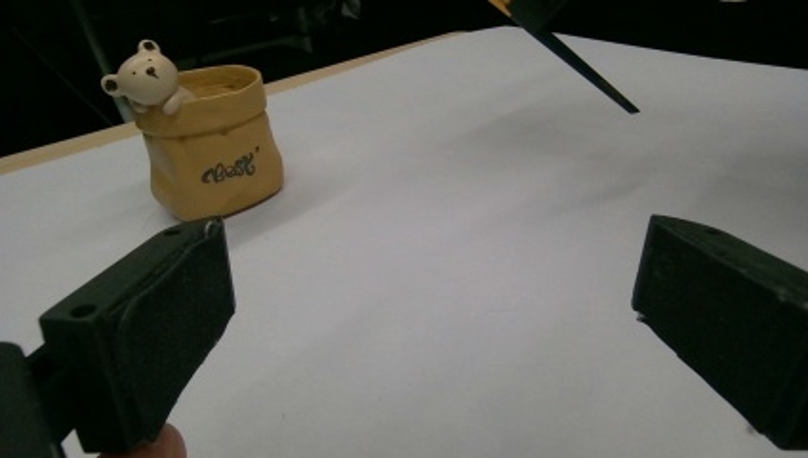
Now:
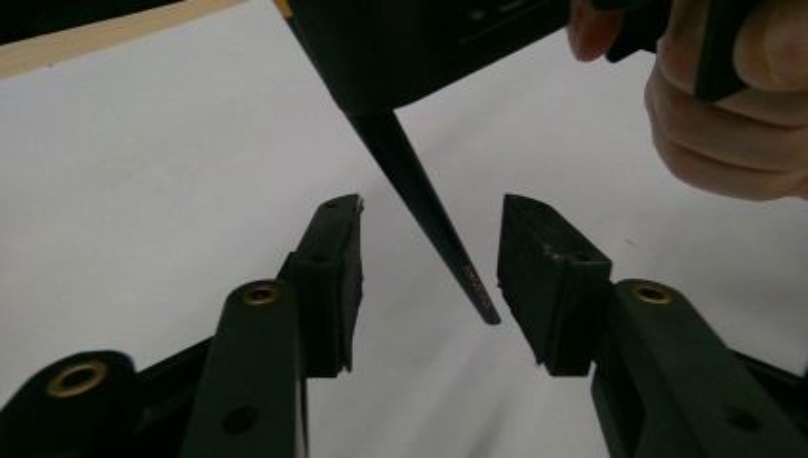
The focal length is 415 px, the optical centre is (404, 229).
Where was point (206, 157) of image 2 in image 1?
[396, 124]
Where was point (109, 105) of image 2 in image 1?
[333, 103]
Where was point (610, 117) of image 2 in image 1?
[691, 101]
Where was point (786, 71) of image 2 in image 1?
out of view
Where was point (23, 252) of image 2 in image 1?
[308, 160]
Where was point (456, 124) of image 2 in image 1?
[562, 107]
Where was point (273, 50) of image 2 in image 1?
[427, 75]
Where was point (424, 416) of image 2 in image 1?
[547, 229]
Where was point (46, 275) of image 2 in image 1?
[321, 169]
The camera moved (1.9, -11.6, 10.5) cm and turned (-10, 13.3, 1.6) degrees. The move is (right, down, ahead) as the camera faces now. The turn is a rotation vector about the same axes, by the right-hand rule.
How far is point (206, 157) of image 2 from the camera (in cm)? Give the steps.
Match in image 1: (396, 124)
Lens distortion: small
Corrected for the turn = (396, 124) rotated by (10, -13.3, -1.6) degrees = (289, 39)
Parallax in y = 39 - 157 = -118 px
Pixels from centre = 39 - 229 = -190 px
Depth = (focal length * move down - pixels from centre * move ahead) / parallax = (415 * (-11.6) - (-190) * 10.5) / (-118) = (-4814 - (-1995)) / (-118) = -2819 / (-118) = 23.9 cm
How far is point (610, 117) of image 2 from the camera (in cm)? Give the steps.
Match in image 1: (691, 101)
Lens distortion: small
Corrected for the turn = (691, 101) rotated by (10, -13.3, -1.6) degrees = (576, 31)
Parallax in y = 31 - 117 = -86 px
Pixels from centre = 31 - 229 = -198 px
Depth = (focal length * move down - pixels from centre * move ahead) / parallax = (415 * (-11.6) - (-198) * 10.5) / (-86) = (-4814 - (-2079)) / (-86) = -2735 / (-86) = 31.8 cm
